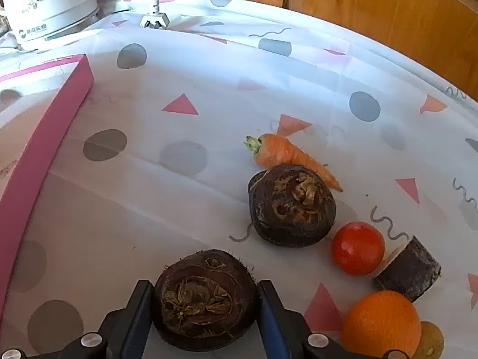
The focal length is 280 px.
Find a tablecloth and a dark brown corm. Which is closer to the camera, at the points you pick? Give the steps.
Tablecloth: pixel (165, 115), depth ≈ 18.3 cm
Dark brown corm: pixel (203, 300), depth ≈ 9.6 cm
Comparison: 9.6 < 18.3
Answer: dark brown corm
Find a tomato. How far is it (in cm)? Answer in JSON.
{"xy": [358, 249], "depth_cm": 11.5}
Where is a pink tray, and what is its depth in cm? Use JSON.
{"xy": [29, 187], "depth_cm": 13.4}
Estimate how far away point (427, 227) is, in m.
0.140
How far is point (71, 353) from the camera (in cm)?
6.2
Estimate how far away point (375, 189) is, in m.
0.156
